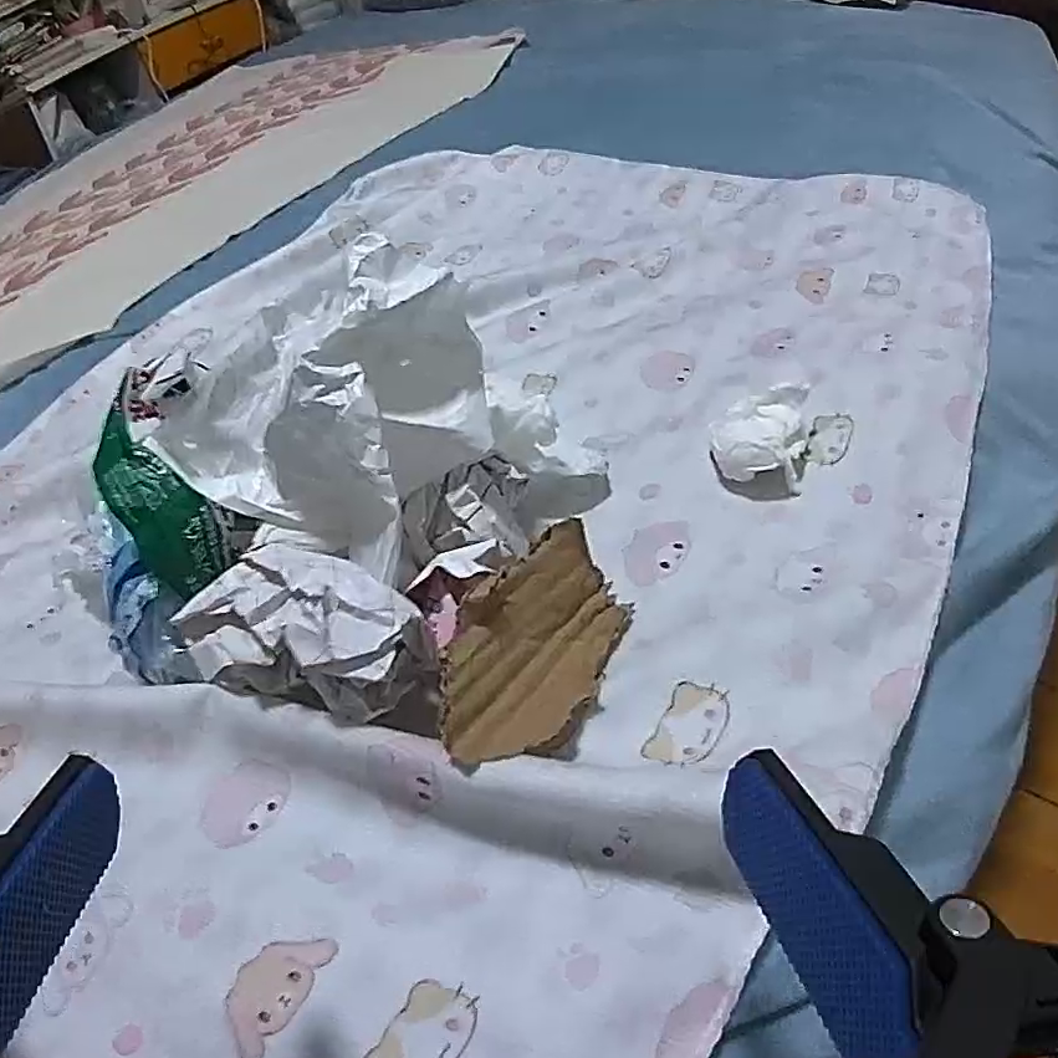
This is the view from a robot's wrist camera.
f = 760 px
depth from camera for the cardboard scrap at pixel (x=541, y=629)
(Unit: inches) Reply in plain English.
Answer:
The cardboard scrap at pixel (x=541, y=629) lies at roughly 9.6 in from the camera.
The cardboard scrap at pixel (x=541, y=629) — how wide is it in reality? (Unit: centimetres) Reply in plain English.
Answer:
The width across the cardboard scrap at pixel (x=541, y=629) works out to 4.9 cm.
